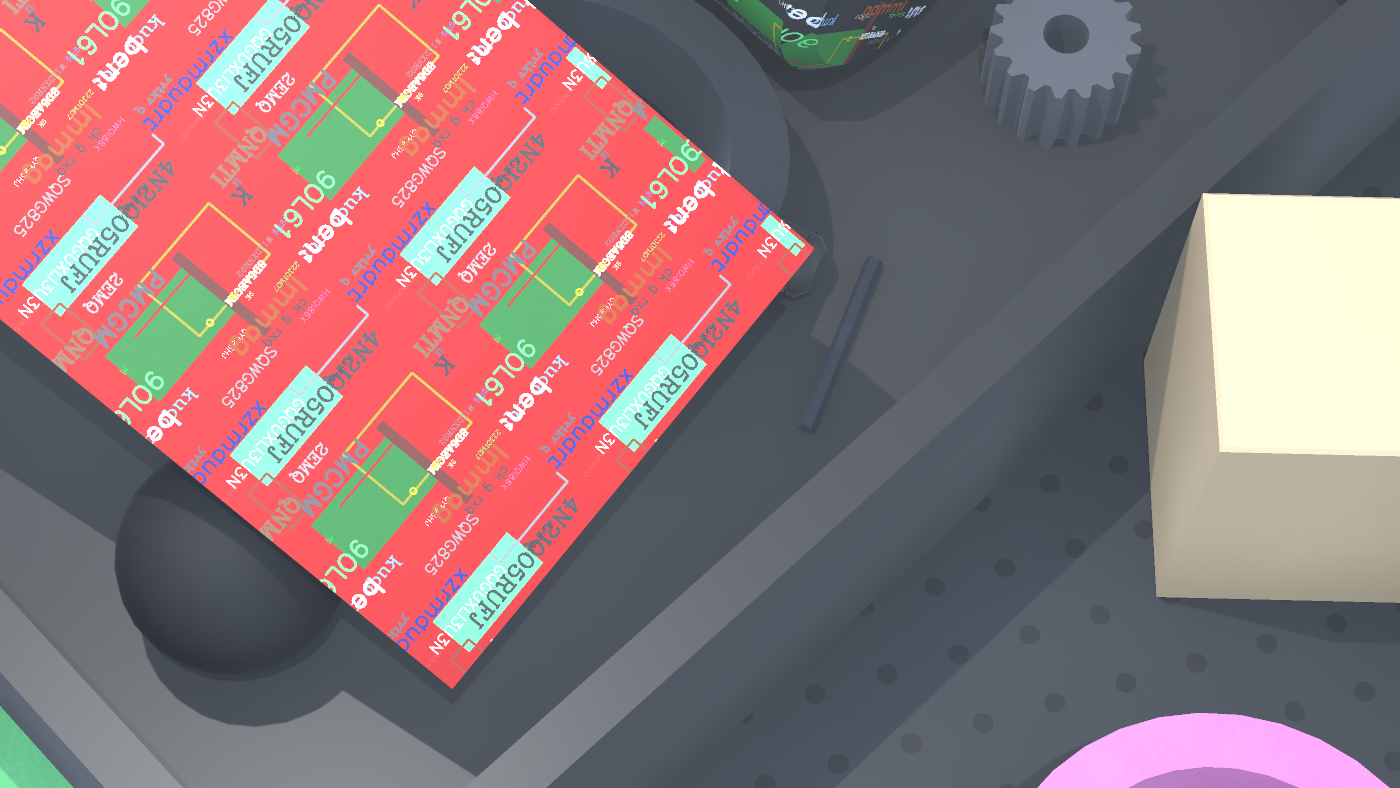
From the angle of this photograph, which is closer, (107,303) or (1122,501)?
(107,303)

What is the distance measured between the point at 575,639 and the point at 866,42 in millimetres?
166

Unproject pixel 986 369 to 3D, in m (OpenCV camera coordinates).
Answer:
(0.061, -0.005, 0.595)

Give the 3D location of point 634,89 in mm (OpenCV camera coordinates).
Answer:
(-16, -75, 685)

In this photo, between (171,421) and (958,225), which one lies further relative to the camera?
(958,225)

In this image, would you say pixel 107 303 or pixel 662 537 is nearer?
pixel 107 303

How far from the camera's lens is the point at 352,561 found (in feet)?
1.923

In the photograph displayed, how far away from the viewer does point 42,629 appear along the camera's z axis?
2.110 ft

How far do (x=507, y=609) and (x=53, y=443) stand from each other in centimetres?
13.9

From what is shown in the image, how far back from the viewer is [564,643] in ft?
2.110

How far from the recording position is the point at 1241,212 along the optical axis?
23.69 inches

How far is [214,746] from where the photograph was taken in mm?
631

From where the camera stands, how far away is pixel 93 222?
1.894 feet

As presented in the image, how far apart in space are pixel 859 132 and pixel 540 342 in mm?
144

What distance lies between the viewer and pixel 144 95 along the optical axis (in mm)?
579

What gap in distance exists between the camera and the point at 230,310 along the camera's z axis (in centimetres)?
58.2

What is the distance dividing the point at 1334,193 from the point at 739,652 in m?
0.214
